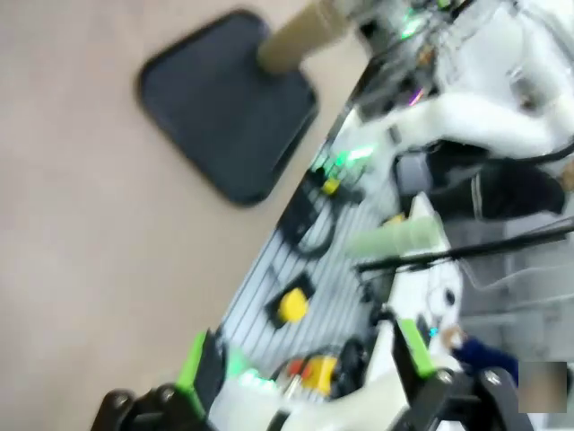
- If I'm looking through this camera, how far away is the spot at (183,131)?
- The spot at (183,131) sits about 42cm away.
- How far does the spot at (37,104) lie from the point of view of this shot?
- Roughly 28cm from the viewpoint.
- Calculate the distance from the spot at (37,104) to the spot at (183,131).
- Around 20cm.
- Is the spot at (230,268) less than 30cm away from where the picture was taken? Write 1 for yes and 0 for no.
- 0
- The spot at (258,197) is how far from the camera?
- The spot at (258,197) sits about 49cm away.
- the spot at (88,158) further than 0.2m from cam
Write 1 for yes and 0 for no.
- 1
